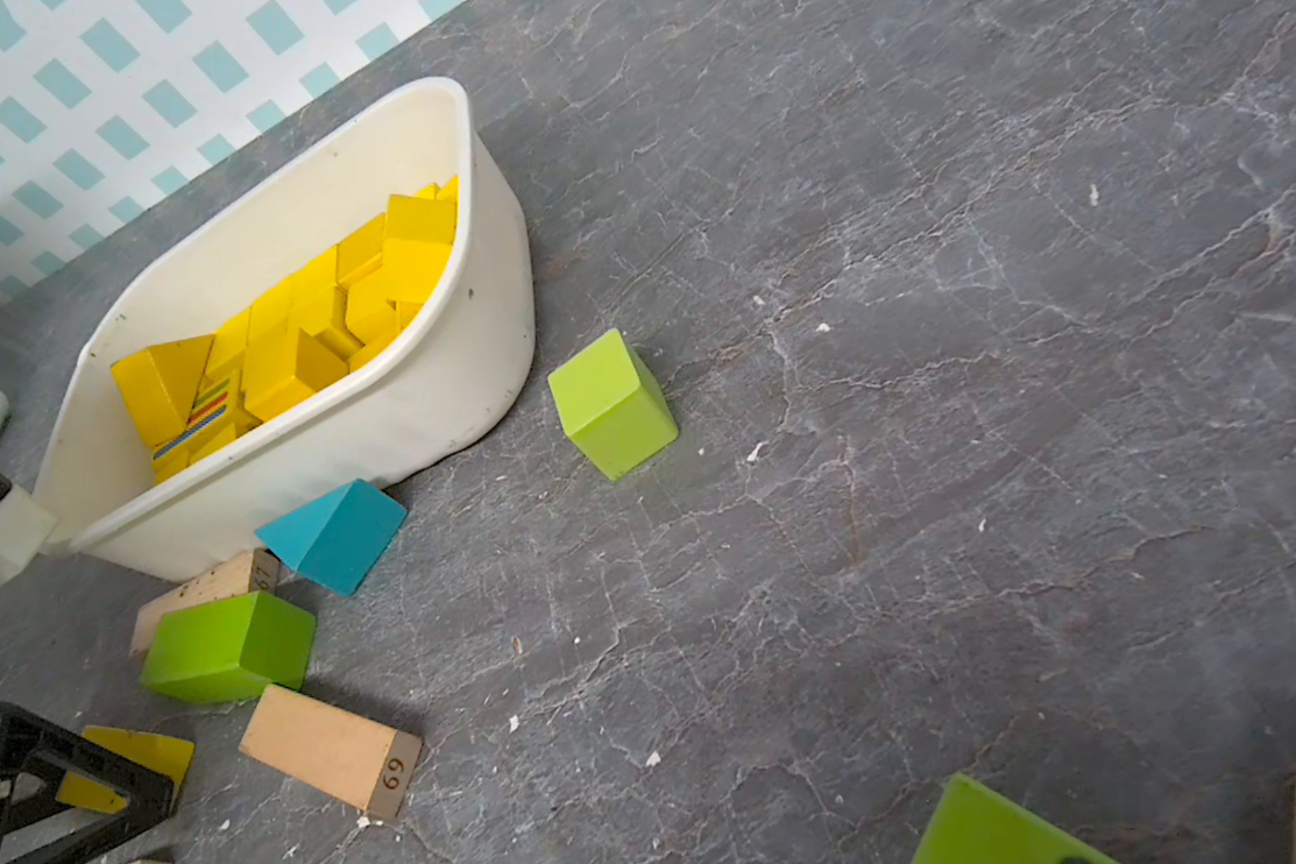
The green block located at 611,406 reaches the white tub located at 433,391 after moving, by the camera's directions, 6.6 cm left, 0.8 cm up and 3.1 cm forward.
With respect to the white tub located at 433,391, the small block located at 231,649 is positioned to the left in the frame.
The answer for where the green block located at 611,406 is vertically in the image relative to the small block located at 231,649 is up.
